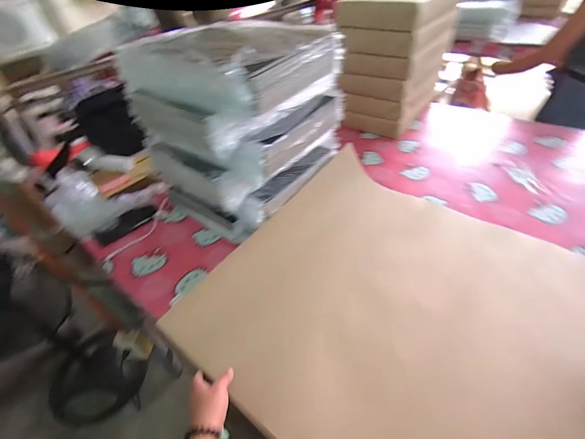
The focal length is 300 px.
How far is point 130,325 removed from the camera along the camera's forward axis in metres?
1.026

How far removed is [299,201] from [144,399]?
45.43 inches

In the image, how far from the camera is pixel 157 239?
2.446 ft

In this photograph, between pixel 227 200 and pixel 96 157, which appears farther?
pixel 96 157

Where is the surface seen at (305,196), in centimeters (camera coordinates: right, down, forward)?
(3.4, -6.0, 75.1)

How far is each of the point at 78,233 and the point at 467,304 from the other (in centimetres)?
93.5

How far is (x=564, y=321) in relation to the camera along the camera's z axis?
494mm

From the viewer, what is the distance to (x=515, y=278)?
0.545m

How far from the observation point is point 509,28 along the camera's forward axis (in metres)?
1.712

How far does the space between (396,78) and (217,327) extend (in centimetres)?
86.3

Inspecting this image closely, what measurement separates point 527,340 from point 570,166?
0.602 metres

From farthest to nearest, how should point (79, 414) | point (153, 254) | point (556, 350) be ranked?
1. point (79, 414)
2. point (153, 254)
3. point (556, 350)

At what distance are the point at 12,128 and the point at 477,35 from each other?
7.429 ft

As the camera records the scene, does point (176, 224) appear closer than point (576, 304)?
No

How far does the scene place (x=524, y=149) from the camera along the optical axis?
88.4 cm

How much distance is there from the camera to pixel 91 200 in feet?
2.440

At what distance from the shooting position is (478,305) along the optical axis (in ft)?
1.836

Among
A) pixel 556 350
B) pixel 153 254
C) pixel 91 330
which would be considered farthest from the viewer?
pixel 91 330

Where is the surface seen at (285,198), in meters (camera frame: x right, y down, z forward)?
(-0.017, -0.049, 0.678)

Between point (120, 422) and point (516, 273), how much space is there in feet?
5.417

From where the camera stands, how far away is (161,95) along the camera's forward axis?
567 mm

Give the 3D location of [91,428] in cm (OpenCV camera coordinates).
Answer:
(-81.0, 84.4, 119.4)

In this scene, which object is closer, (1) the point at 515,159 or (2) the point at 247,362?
(2) the point at 247,362
